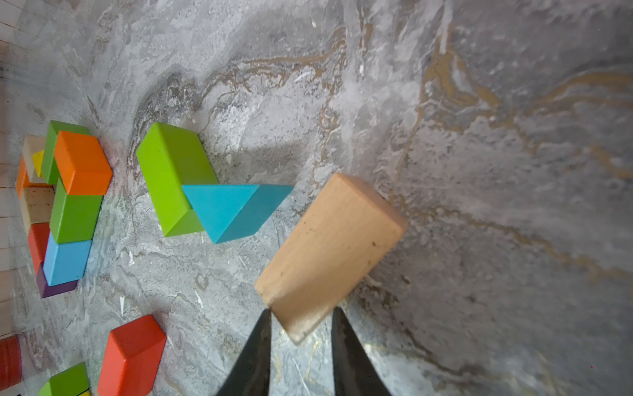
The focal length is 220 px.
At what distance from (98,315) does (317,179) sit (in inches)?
12.21

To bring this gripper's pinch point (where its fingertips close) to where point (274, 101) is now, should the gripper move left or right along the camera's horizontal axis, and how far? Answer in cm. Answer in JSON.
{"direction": "left", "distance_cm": 1.8}

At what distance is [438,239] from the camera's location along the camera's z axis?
89 mm

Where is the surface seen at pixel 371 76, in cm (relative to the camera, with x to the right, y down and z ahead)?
(3.1, -5.1, 10.1)

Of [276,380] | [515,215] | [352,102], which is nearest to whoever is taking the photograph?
[515,215]

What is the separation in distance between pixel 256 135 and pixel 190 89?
0.251 ft

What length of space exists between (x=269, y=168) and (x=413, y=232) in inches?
3.21

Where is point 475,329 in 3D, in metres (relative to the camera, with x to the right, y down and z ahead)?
(0.065, 0.047, 0.083)

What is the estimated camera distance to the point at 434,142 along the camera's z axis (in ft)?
0.292

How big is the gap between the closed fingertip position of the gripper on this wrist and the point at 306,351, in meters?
0.036

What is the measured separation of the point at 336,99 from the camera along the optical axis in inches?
4.30

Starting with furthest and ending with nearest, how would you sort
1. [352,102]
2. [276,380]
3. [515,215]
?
[276,380]
[352,102]
[515,215]

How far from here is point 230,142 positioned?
0.477 feet

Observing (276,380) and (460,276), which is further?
(276,380)

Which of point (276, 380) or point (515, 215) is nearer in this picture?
point (515, 215)

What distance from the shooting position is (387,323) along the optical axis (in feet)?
0.323

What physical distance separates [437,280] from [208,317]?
0.486 ft

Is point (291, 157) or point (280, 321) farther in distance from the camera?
point (291, 157)

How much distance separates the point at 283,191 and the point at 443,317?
86mm

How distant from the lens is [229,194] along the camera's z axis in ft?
0.340

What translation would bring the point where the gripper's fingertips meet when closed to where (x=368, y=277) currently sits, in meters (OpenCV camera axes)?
(0.029, -0.015, 0.007)

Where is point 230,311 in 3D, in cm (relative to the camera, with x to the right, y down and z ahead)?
(-4.8, 7.2, 14.7)

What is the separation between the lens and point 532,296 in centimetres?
7.5

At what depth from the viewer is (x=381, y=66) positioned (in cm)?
9.9

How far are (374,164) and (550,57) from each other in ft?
0.209

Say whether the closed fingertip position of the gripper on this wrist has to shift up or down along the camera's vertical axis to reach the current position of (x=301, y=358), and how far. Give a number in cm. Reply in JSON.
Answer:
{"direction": "down", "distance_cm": 3.2}

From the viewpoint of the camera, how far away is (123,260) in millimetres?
221
